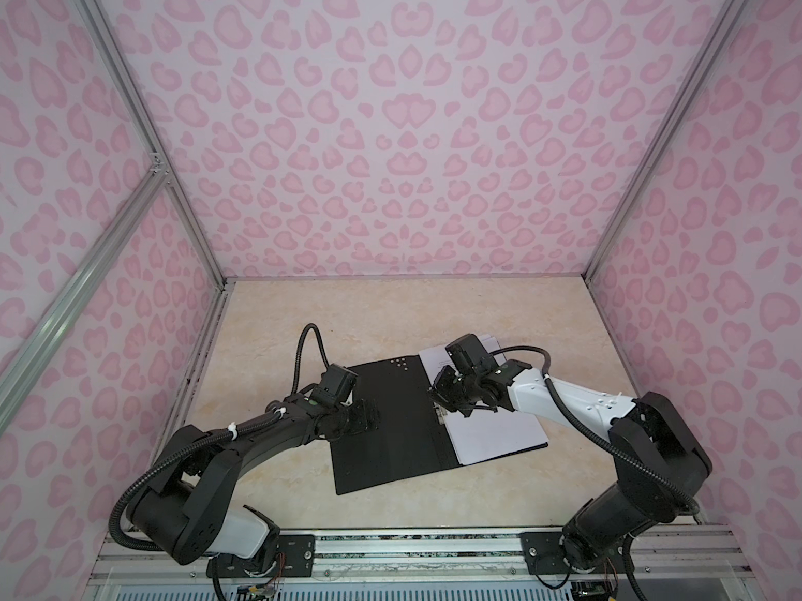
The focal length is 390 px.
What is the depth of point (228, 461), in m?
0.451
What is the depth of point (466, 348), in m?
0.707
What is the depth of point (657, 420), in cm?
49.6
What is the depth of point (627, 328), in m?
1.100
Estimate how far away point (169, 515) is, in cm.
43.4
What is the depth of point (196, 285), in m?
1.155
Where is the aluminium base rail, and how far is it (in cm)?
(659, 557), 74.7 cm
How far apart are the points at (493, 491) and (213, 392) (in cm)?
71.5
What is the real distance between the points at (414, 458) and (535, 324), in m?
0.531
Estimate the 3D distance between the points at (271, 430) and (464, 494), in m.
0.484
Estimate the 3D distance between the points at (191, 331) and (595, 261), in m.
1.239
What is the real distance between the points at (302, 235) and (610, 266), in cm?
92.9
